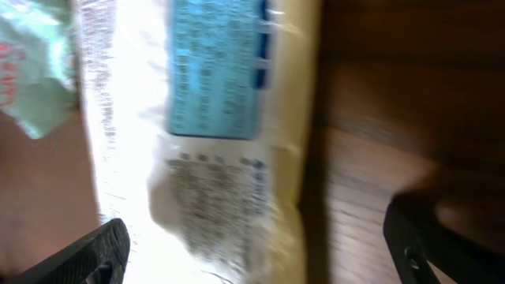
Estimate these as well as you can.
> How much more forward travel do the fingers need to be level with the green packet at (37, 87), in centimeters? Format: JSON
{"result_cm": 10.1}
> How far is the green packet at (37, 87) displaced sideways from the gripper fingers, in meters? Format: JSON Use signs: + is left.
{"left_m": 0.147}
